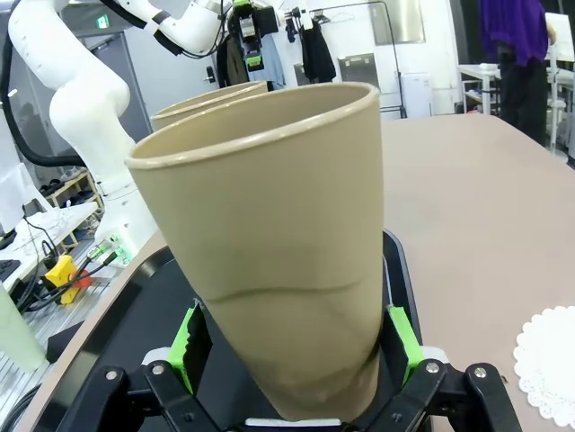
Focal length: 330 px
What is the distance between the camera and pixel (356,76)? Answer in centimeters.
roughly 341.4 centimeters
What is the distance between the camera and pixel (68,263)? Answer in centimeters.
roughly 56.9 centimeters
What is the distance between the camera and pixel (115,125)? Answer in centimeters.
roughly 50.3 centimeters
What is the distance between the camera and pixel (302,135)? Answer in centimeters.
roughly 6.3 centimeters
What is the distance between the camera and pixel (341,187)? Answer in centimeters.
roughly 7.5 centimeters
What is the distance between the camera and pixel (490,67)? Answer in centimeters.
roughly 216.5 centimeters
